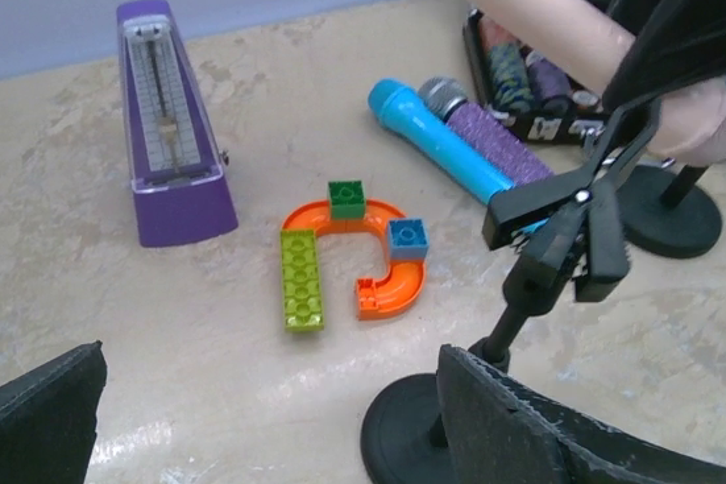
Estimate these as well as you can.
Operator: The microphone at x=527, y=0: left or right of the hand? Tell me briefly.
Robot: My answer: right.
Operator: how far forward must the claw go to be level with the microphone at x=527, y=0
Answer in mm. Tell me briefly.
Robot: Estimated 212 millimetres.
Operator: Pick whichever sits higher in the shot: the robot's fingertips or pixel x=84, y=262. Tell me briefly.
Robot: In the shot, pixel x=84, y=262 appears higher than the robot's fingertips.
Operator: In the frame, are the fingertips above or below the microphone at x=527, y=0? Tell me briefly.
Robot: The fingertips appear below the microphone at x=527, y=0 in the frame.
